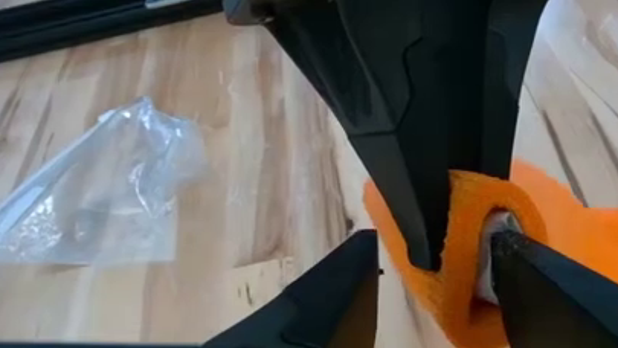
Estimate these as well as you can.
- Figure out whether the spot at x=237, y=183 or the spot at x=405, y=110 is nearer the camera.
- I'd say the spot at x=405, y=110.
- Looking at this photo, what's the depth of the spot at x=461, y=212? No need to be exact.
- Depth: 10 centimetres.
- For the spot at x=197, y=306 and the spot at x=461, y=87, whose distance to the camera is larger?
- I'd go with the spot at x=197, y=306.
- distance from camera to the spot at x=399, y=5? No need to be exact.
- I'd estimate 9 centimetres.
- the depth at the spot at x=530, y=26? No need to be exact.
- I'd say 10 centimetres.
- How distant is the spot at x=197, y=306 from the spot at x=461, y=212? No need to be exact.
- It comes to 24 centimetres.
